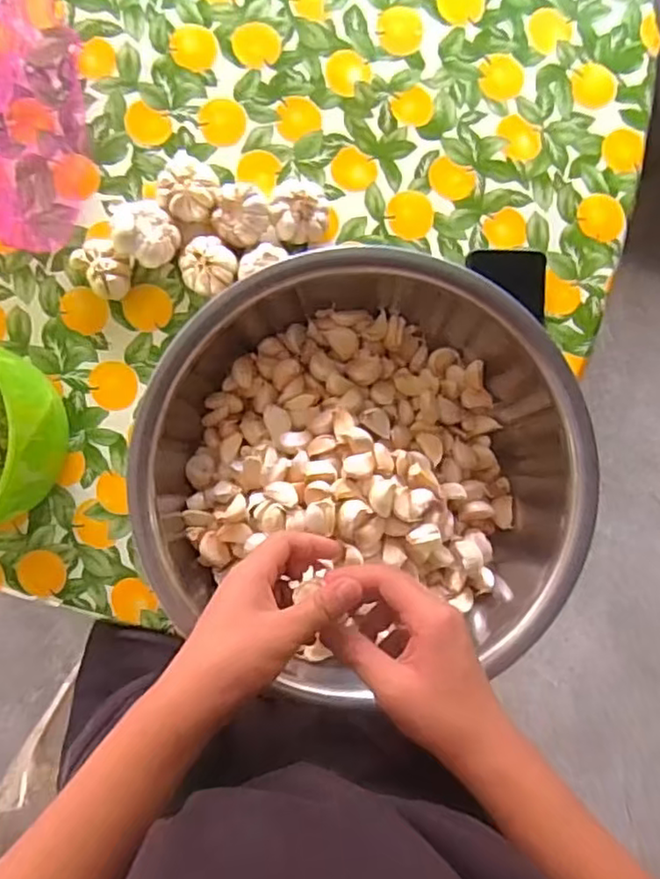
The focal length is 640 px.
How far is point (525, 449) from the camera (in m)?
0.521
